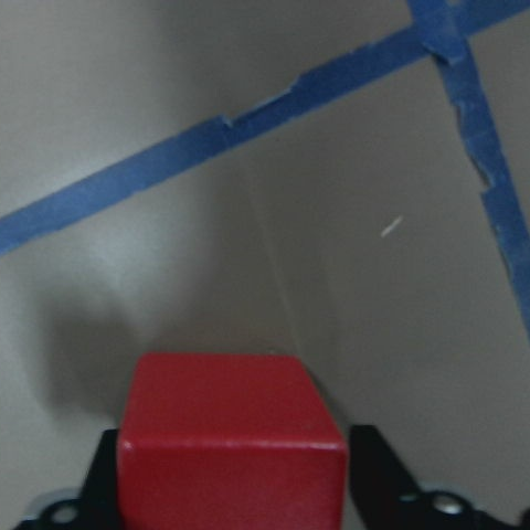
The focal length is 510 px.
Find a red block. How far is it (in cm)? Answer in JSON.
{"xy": [231, 444], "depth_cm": 11.0}
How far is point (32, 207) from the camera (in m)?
0.144
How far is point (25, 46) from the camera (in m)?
0.135
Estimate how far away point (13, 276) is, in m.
0.148
